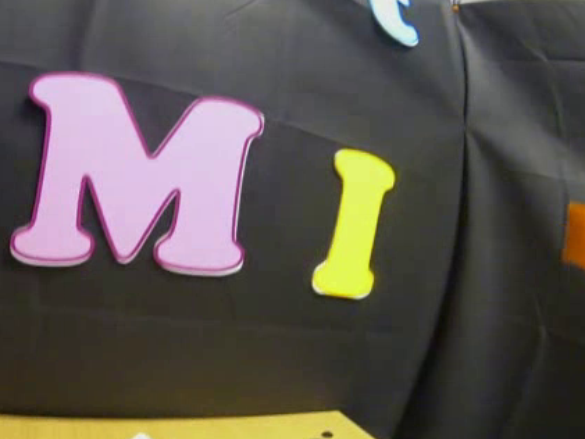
<question>Distance from camera: which is greater, the spot at pixel (268, 404) or the spot at pixel (138, 77)?</question>
<answer>the spot at pixel (268, 404)</answer>
<question>Distance from camera: which is greater, the spot at pixel (471, 234) or the spot at pixel (239, 60)?</question>
<answer>the spot at pixel (471, 234)</answer>
<question>Distance from camera: which is greater, the spot at pixel (220, 204) or the spot at pixel (64, 221)?</question>
<answer>the spot at pixel (220, 204)</answer>
<question>I want to know how far the spot at pixel (216, 167) is from the camera.</question>
<answer>26.9 inches</answer>
<question>How far is the spot at pixel (216, 167) away from the spot at pixel (268, 404)?</question>
<answer>20.1 inches</answer>
<question>Tell me the distance between the spot at pixel (239, 60) and the spot at pixel (64, 221).</question>
<answer>16.3 inches</answer>
